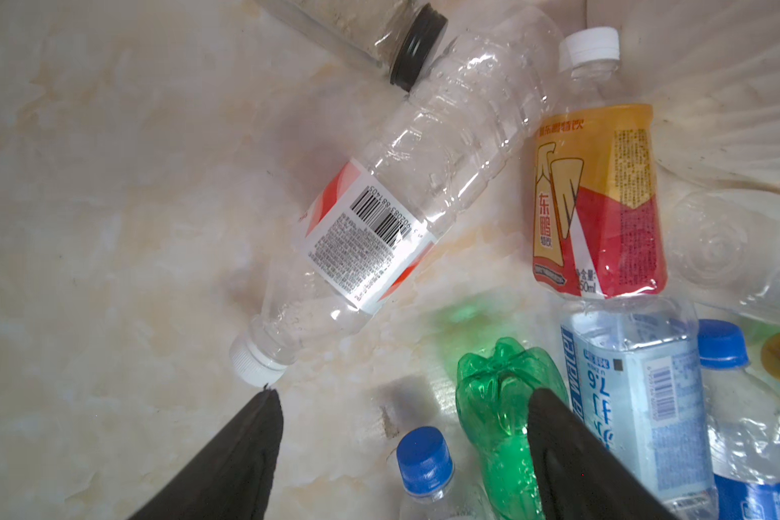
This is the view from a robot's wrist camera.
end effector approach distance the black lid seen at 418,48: 13.3 centimeters
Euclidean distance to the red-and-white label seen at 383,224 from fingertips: 7.6 centimeters
